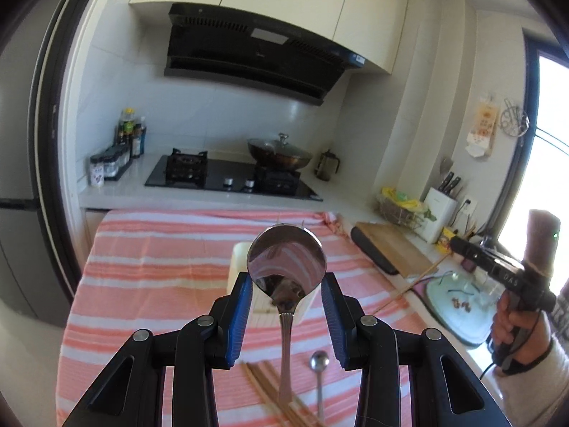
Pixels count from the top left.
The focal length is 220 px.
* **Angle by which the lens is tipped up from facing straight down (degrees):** 64
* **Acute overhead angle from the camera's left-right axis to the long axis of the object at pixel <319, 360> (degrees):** 86
